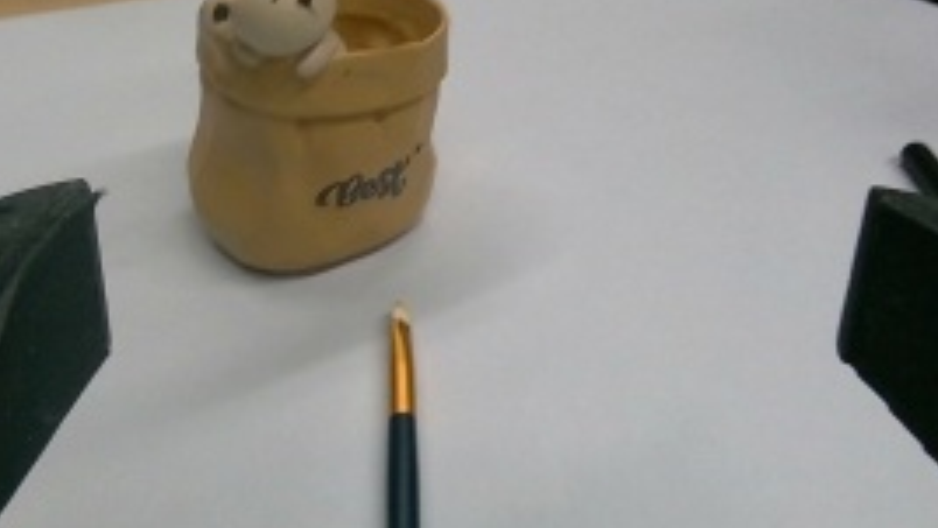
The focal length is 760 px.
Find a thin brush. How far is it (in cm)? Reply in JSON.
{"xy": [404, 449], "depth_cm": 19.1}
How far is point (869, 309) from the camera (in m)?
0.09
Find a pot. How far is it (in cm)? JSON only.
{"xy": [316, 148], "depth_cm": 22.0}
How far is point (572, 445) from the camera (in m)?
0.20
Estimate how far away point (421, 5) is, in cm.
25.2
